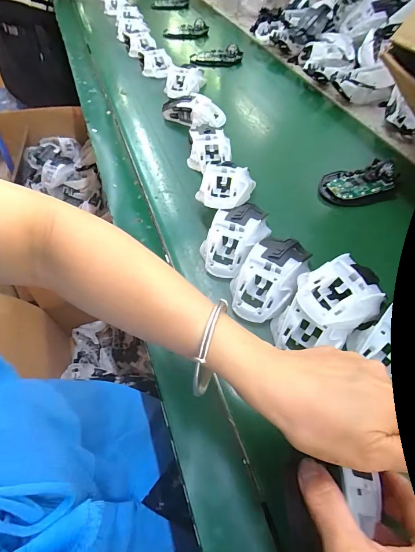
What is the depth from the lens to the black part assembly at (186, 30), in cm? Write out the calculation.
Edges: (165, 38), (206, 24)
Real span across the view ~ 11.3 cm
Span in pixels = sqrt((206 - 165)**2 + (38 - 24)**2) = 43 px
Focal length ~ 330 px
Depth = focal length * real span / span in pixels = 330 * 11.3 / 43 = 86.7 cm
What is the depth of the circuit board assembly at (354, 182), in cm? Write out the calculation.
Edges: (319, 196), (397, 173)
Real span across the view ~ 11.2 cm
Span in pixels = sqrt((397 - 319)**2 + (196 - 173)**2) = 81 px
Depth = focal length * real span / span in pixels = 330 * 11.2 / 81 = 45.6 cm
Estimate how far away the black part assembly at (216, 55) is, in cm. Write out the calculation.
Edges: (191, 63), (242, 51)
Real span across the view ~ 11.8 cm
Span in pixels = sqrt((242 - 191)**2 + (63 - 51)**2) = 52 px
Depth = focal length * real span / span in pixels = 330 * 11.8 / 52 = 74.9 cm
